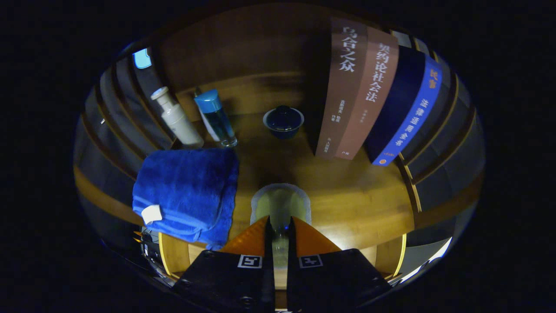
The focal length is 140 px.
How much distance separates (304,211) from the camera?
152 millimetres

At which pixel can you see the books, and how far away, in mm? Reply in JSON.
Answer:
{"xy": [347, 87], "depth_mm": 122}

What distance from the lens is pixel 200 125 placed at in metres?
0.334

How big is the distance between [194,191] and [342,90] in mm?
228

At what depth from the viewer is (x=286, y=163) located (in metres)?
0.249

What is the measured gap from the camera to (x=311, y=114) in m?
0.326

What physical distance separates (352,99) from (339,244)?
22.1 cm

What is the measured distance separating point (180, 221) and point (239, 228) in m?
0.090

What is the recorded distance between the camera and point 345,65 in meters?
0.097

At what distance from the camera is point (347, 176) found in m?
0.226

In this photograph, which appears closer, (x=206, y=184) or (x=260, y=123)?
(x=206, y=184)

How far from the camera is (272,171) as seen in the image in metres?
0.242

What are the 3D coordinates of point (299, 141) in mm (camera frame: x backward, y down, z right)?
(-277, -46, 36)

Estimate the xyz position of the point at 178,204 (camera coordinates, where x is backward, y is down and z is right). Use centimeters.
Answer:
(-14.6, 6.5, -13.8)

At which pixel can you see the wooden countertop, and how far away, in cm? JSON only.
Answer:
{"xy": [347, 195], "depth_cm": 20.6}

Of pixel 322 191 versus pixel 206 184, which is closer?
pixel 206 184

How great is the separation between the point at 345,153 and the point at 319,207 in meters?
0.114

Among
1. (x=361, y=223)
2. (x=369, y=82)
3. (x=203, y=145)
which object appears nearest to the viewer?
(x=369, y=82)

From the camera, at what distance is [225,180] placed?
0.638ft
